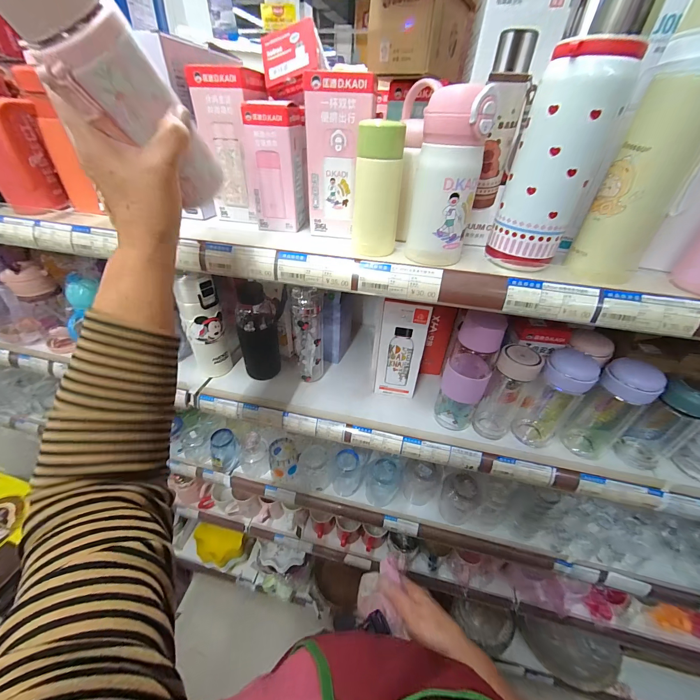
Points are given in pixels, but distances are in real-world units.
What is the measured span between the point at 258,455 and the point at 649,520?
0.951 metres

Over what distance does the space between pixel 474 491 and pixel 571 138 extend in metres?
0.639

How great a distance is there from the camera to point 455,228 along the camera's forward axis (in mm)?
326

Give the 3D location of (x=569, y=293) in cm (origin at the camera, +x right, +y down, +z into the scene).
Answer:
(22.9, -5.9, 31.7)

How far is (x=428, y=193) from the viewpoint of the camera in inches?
12.41

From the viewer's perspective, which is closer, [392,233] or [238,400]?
[392,233]

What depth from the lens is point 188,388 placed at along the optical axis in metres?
0.591

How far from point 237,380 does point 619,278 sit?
2.008ft

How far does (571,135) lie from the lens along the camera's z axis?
0.267 metres

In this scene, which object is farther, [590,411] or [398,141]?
[590,411]

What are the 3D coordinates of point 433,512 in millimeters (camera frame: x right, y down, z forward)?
(201, 391, 731)

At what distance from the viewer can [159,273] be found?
27.4 cm

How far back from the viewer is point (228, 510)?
0.917 m

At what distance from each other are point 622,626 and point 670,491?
69.7 cm

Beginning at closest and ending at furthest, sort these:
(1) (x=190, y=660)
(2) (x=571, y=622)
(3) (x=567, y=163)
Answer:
(3) (x=567, y=163)
(2) (x=571, y=622)
(1) (x=190, y=660)

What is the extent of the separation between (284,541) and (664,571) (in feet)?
3.091

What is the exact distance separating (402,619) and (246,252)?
0.520 m

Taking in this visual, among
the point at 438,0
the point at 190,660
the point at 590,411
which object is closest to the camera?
the point at 438,0

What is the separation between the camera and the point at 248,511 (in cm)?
95.2

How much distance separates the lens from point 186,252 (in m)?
0.384

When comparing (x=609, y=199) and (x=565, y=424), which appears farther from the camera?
(x=565, y=424)

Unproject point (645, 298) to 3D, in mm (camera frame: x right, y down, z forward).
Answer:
(299, -52, 308)

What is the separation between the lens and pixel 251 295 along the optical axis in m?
0.528
